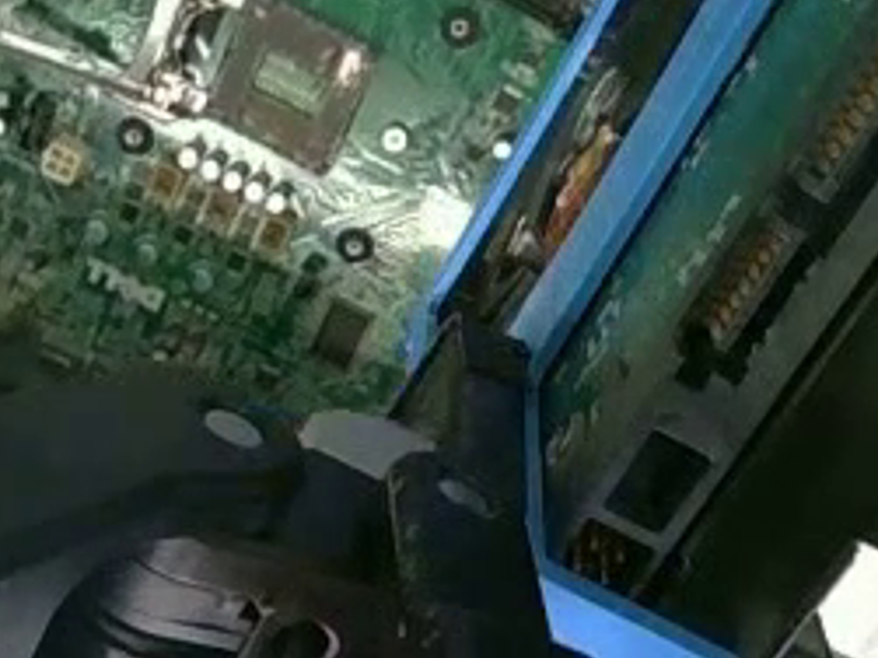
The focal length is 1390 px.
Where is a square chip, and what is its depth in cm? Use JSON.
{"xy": [295, 78], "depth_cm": 41.5}
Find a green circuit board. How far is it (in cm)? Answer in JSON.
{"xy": [257, 239], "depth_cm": 44.0}
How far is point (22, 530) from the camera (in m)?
0.092
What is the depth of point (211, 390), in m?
0.117
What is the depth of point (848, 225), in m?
0.120
